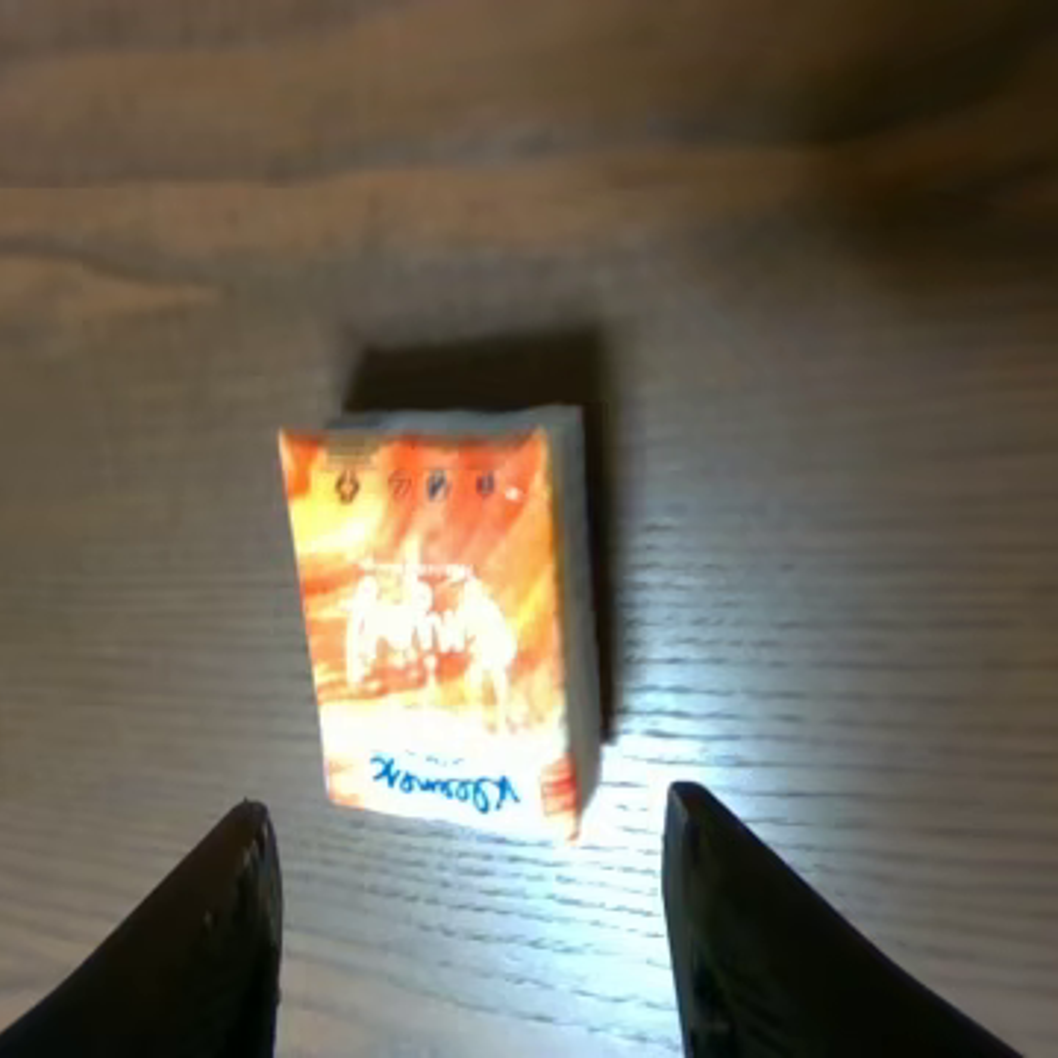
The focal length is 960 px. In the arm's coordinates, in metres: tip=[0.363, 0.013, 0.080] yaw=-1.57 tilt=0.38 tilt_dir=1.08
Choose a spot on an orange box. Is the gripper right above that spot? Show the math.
Orange box: at (436, 498)
Where the gripper would land: (594, 628)
Gap right in the picture ≈ -0.024 m
Gap up in the picture ≈ 0.023 m
Picture right, in the arm's axes = (cos(yaw), sin(yaw)) = (cos(-1.57), sin(-1.57)) = (0.001, -1.000)
Picture up, in the arm's axes = (-sin(yaw), cos(yaw)) = (1.000, 0.001)
Move = gap right · picture right + gap up · picture up = -0.024 · (0.001, -1.000) + 0.023 · (1.000, 0.001) = (0.023, 0.024) m
Target = tip + move = (0.363, 0.013) + (0.023, 0.024) = (0.386, 0.037) m
Length of the move = √(0.023² + 0.024²) = 0.033 m
Lined up (within 0.02 m)? 0.033 ≥ 0.02, so no
